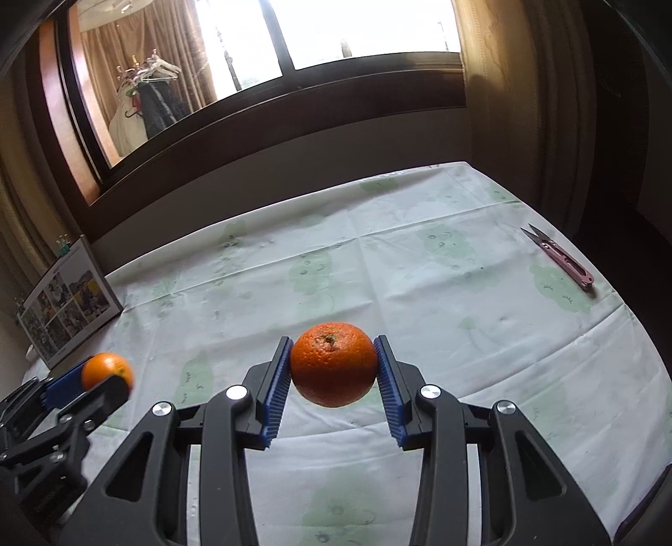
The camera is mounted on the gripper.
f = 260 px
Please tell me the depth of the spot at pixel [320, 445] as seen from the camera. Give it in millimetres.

133 mm.

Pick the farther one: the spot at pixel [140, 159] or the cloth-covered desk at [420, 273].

The spot at pixel [140, 159].

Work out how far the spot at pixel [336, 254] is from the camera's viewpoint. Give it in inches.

10.3 in.

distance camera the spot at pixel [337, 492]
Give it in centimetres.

10.9 cm.

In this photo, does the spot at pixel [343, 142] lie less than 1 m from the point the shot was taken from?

Yes.

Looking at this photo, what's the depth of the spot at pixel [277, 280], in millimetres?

256 mm.

